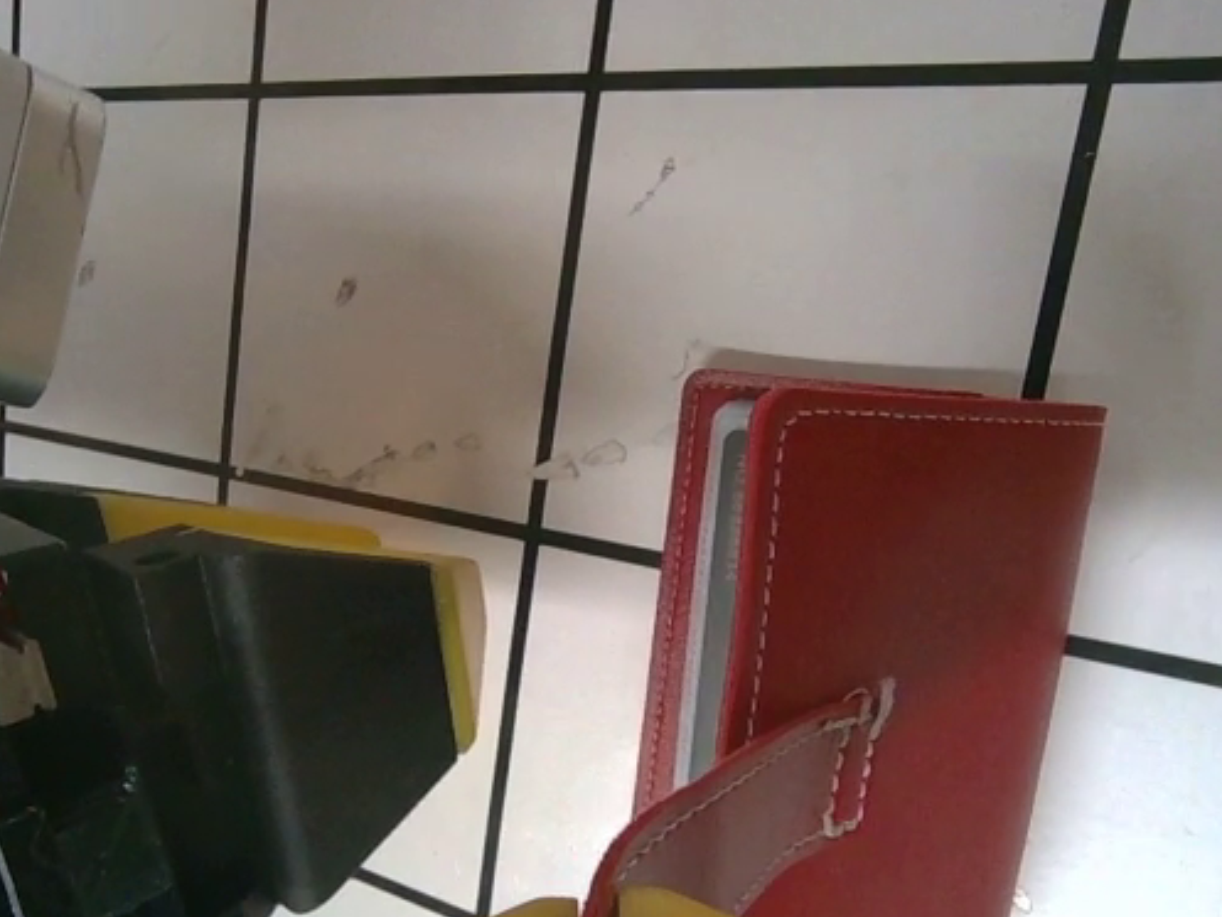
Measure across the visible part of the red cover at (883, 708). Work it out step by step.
True span ≈ 7.9 cm
Edges: (653, 664), (1044, 739)
Span in pixels = √((1044 - 653)² + (739 - 664)²) = 398 px
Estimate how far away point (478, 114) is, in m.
0.223
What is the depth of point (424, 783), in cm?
16.5
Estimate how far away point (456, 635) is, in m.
0.165
